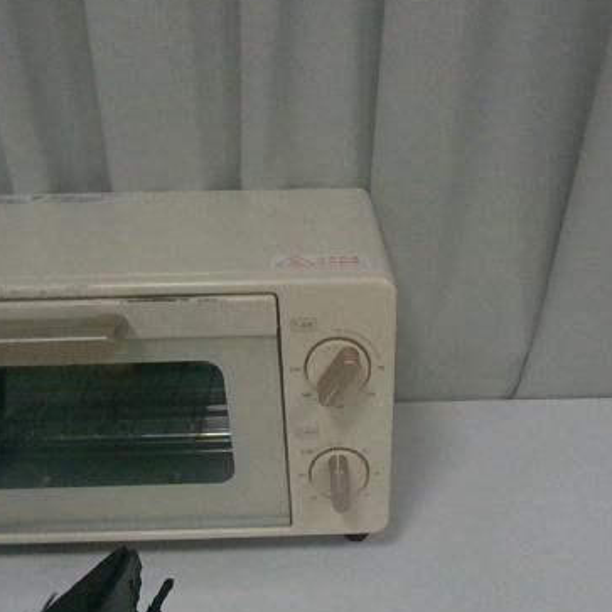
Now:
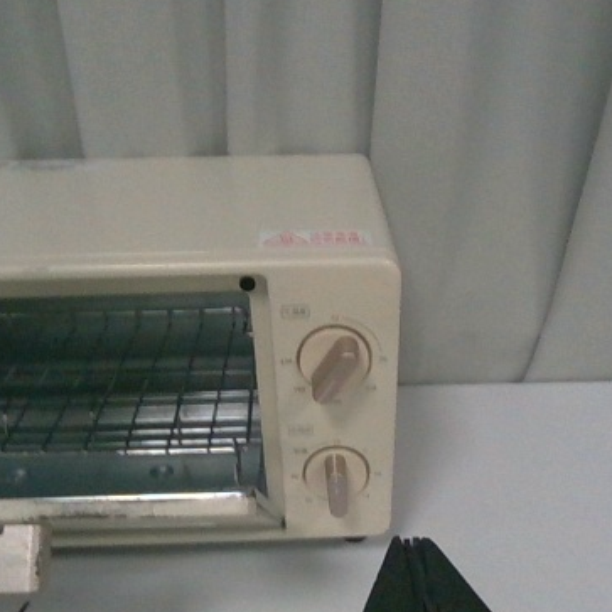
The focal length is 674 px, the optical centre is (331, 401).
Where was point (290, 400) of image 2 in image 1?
[298, 405]
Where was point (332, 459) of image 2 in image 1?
[336, 459]
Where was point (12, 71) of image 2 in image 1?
[49, 114]
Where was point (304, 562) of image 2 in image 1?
[309, 558]
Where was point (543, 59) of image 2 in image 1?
[525, 104]
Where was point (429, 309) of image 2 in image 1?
[424, 329]
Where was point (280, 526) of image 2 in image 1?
[288, 523]
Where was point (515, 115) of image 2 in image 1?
[500, 153]
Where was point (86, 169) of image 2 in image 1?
[113, 201]
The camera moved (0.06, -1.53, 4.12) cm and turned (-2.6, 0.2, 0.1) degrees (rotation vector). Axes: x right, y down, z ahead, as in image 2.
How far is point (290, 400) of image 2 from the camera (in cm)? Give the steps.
In image 1: (298, 405)
Lens distortion: small
With the camera's turn undone = (298, 405) rotated by (2.6, -0.2, -0.1) degrees = (296, 374)
Parallax in y = 374 - 400 = -26 px
Pixels from centre = 374 - 401 = -27 px
Depth = (focal length * move down - pixels from centre * move ahead) / parallax = (674 * (-1.53) - (-27) * 4.12) / (-26) = (-1031.22 - (-111.24)) / (-26) = -919.98 / (-26) = 35.4 cm
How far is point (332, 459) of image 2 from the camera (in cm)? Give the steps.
In image 1: (336, 459)
Lens distortion: small
With the camera's turn undone = (336, 459) rotated by (2.6, -0.2, -0.1) degrees = (334, 428)
Parallax in y = 428 - 459 = -31 px
Pixels from centre = 428 - 401 = 27 px
Depth = (focal length * move down - pixels from centre * move ahead) / parallax = (674 * (-1.53) - 27 * 4.12) / (-31) = (-1031.22 - 111.24) / (-31) = -1142.46 / (-31) = 36.9 cm
